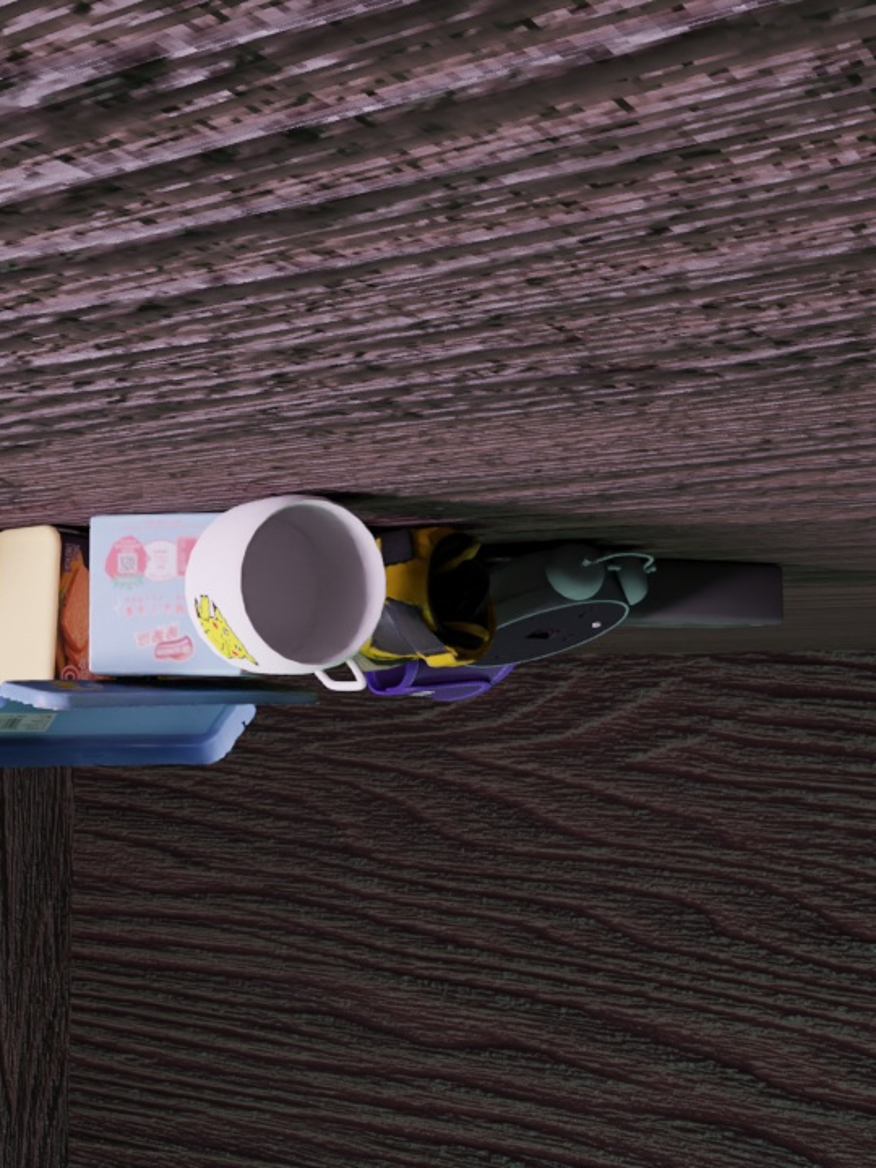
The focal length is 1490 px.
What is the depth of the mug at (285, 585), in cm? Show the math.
Edge pixels: (184, 585), (386, 585)
True size ~ 10.8 cm
Size in the image = 386 - 184 = 202 px
Depth = focal length * true size / size in the image = 1490 * 10.8 / 202 = 79.7 cm
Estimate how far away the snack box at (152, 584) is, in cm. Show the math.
Edge pixels: (167, 514), (167, 676)
True size ~ 9.8 cm
Size in the image = 676 - 514 = 162 px
Depth = focal length * true size / size in the image = 1490 * 9.8 / 162 = 90.1 cm
